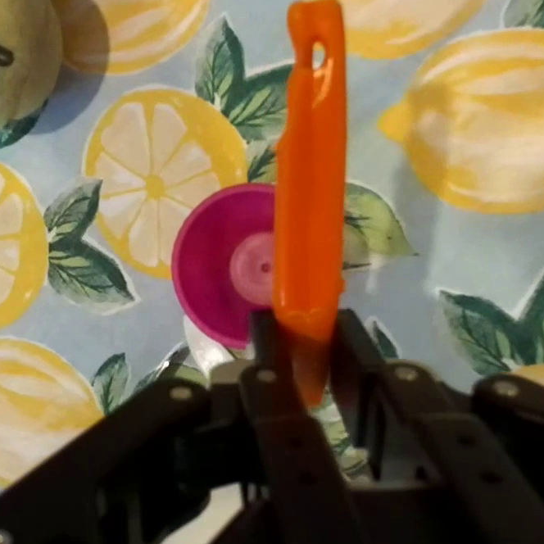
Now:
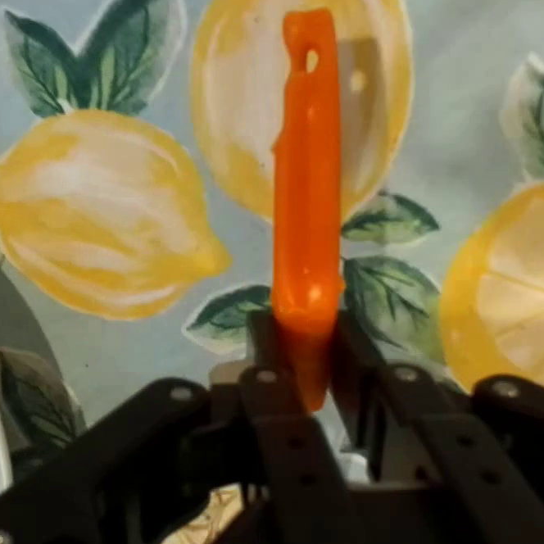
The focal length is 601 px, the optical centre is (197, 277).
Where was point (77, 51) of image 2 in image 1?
[522, 316]
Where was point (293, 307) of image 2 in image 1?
moved
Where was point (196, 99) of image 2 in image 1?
out of view
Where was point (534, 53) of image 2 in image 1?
out of view
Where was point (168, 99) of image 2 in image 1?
out of view
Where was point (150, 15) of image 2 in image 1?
out of view
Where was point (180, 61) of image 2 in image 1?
out of view
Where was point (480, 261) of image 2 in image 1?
out of view
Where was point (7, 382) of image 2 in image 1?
out of view
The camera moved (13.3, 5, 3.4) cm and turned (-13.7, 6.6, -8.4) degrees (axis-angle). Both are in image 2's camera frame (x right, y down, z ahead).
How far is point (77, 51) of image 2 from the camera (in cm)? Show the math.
Match in image 1: (522, 316)
Lens distortion: small
With the camera's turn undone = (522, 316) rotated by (13.7, -6.6, 8.4) degrees = (440, 214)
Parallax in x = 440 - 77 = 363 px
Pixels from centre = 440 - 197 = 243 px
Depth = (focal length * move right - pixels from centre * move ahead) / parallax = (601 * 13.3 - 243 * 3.4) / 363 = (7993.3 - 826.2) / 363 = 7167.1 / 363 = 19.7 cm
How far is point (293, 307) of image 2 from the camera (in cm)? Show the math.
Match in image 1: it moved, so can't triangulate
Depth: about 15.5 cm
